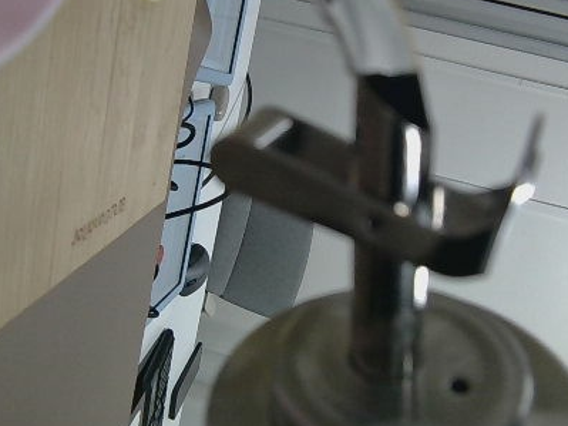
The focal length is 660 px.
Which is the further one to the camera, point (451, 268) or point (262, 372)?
point (262, 372)

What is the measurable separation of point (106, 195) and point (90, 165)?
0.124 feet

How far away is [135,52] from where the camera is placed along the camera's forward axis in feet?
1.273

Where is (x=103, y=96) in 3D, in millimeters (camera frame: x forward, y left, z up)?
(361, 99, 64)

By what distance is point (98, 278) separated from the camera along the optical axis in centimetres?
47.5

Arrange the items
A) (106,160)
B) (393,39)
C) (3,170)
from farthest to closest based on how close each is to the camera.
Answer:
(106,160) → (3,170) → (393,39)

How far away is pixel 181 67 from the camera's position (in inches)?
18.82

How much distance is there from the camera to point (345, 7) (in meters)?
0.152

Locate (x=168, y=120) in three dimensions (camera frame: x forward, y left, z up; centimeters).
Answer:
(48.0, 8.4, 6.8)

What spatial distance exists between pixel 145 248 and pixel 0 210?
27.4cm

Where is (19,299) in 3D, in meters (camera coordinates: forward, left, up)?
(0.333, 0.130, -0.043)

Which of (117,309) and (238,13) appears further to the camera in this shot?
(238,13)

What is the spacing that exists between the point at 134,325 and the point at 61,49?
33.5 cm

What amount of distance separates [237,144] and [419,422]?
0.287 feet

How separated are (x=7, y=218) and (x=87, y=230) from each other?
3.50 inches

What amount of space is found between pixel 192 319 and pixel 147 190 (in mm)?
888

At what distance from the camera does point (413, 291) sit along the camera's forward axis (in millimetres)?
168

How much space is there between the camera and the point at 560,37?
472 mm

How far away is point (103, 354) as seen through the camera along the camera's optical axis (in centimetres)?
53.0

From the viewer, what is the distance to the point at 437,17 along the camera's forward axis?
0.483m

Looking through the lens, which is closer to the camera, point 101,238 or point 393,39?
point 393,39

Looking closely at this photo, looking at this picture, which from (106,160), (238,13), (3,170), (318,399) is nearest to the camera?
(318,399)

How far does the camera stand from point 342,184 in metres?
0.170
